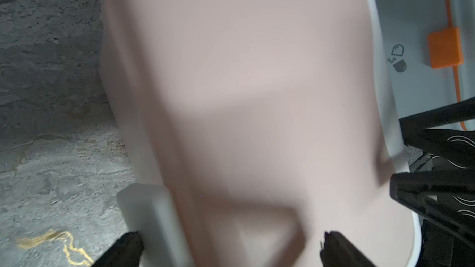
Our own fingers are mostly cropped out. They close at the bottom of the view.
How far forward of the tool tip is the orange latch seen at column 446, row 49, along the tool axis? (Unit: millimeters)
246 millimeters forward.

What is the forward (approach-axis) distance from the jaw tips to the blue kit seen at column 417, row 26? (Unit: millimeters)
287 millimeters from the fingertips.

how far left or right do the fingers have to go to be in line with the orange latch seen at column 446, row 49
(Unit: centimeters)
Estimate: 28 centimeters to the right.

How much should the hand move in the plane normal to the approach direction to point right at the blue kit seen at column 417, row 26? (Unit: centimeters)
Move the gripper 26 centimeters to the right and 4 centimeters up.

